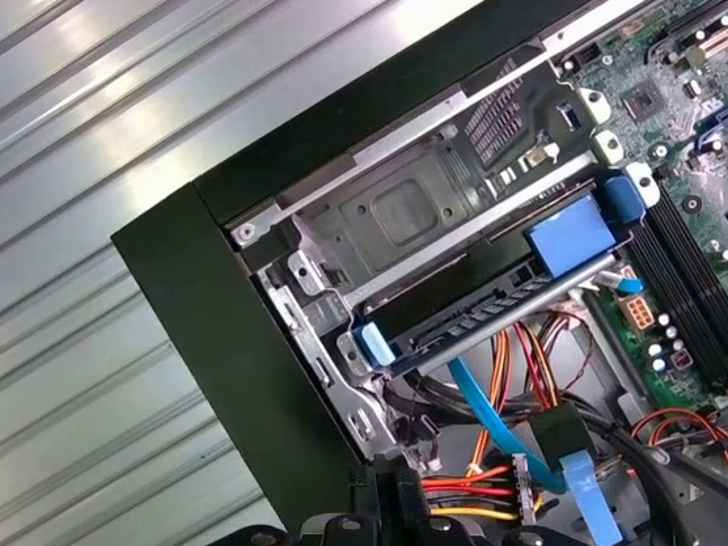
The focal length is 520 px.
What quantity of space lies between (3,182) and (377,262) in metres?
0.268

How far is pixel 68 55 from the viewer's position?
1.164 feet

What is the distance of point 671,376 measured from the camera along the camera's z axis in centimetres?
32.7

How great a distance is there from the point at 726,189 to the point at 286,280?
29.6cm

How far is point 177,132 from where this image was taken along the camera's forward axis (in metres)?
0.355

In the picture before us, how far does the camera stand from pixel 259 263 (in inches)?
7.19

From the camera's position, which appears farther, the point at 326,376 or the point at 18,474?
the point at 18,474

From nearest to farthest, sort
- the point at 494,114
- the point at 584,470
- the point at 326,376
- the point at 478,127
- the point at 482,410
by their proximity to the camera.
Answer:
the point at 584,470, the point at 326,376, the point at 482,410, the point at 494,114, the point at 478,127

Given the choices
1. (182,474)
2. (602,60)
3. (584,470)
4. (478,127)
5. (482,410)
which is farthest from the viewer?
(182,474)

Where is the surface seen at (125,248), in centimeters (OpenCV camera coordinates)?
(-8.3, -0.9, 17.9)

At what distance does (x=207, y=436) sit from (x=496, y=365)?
0.206m

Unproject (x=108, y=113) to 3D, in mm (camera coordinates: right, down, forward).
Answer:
(-177, -110, 356)

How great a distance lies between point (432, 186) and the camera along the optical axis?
34.6 centimetres

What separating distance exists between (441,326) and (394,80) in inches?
3.52

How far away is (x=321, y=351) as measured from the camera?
18.2 centimetres

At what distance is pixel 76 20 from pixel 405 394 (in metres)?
0.334

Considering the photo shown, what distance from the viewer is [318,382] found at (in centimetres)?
18.2

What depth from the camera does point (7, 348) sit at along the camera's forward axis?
35.6cm

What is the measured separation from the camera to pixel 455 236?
0.195m

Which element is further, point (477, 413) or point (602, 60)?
point (602, 60)

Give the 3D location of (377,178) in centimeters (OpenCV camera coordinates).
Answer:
(0.9, -6.2, 34.6)

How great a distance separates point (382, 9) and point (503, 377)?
0.830 feet

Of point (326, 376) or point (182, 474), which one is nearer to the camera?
point (326, 376)
